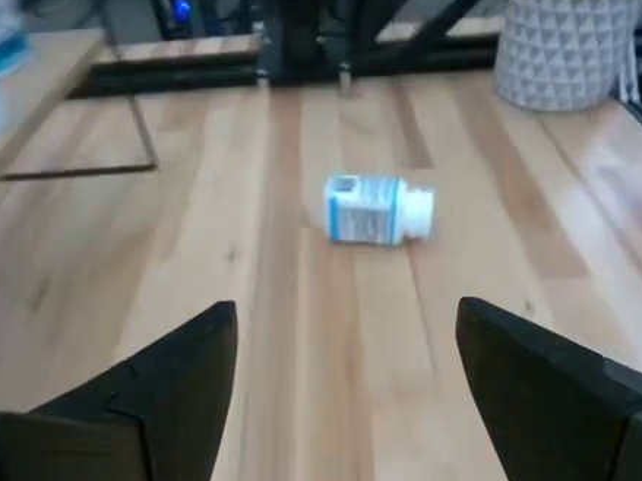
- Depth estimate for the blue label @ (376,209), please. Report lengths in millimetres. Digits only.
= 368
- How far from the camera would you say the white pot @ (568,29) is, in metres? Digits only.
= 0.473
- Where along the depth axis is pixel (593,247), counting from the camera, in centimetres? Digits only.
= 38.2
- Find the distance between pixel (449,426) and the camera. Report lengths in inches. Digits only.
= 11.1
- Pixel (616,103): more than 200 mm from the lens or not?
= yes
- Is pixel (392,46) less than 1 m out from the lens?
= yes
